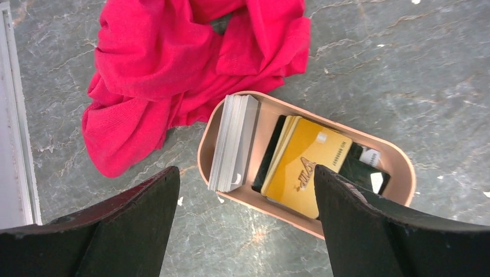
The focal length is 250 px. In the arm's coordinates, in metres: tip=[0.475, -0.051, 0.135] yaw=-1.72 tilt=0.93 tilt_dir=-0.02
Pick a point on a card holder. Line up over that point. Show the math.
Card holder: at (395, 164)
Where the gripper would land: (264, 160)
Gap right in the image ≈ 0.124 m
Gap up in the image ≈ -0.003 m
Image right, in the arm's axes = (cos(yaw), sin(yaw)) = (cos(-1.72), sin(-1.72)) = (-0.149, -0.989)
Image up, in the arm's axes = (-sin(yaw), cos(yaw)) = (0.989, -0.149)
Move = gap right * image right + gap up * image up = 0.124 * (-0.149, -0.989) + (-0.003) * (0.989, -0.149) = (-0.021, -0.122) m
Goal = tip + move = (0.475, -0.051) + (-0.021, -0.122) = (0.454, -0.173) m
Distance to move = sqrt((-0.021)^2 + (-0.122)^2) = 0.124 m
Already lined up (within 0.02 m)? 0.124 >= 0.02, so no
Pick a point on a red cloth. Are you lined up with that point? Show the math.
Red cloth: at (170, 66)
Where the gripper would land: (264, 160)
Gap right in the image ≈ -0.066 m
Gap up in the image ≈ 0.078 m
Image right, in the arm's axes = (cos(yaw), sin(yaw)) = (cos(-1.72), sin(-1.72)) = (-0.149, -0.989)
Image up, in the arm's axes = (-sin(yaw), cos(yaw)) = (0.989, -0.149)
Move = gap right * image right + gap up * image up = -0.066 * (-0.149, -0.989) + 0.078 * (0.989, -0.149) = (0.087, 0.054) m
Goal = tip + move = (0.475, -0.051) + (0.087, 0.054) = (0.562, 0.003) m
Distance to move = sqrt(0.087^2 + 0.054^2) = 0.102 m
Lined up (within 0.02 m)? 0.102 >= 0.02, so no
